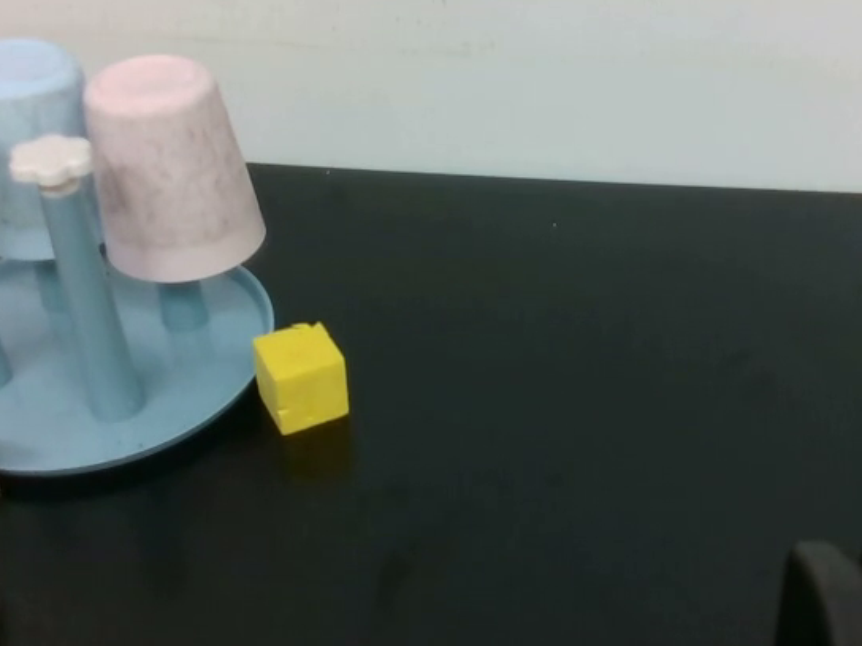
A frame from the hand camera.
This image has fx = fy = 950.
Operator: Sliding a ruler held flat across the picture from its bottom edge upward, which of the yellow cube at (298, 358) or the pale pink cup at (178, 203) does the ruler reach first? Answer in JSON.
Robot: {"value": "the yellow cube"}
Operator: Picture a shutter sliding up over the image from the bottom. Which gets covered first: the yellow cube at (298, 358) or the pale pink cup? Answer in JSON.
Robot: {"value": "the yellow cube"}
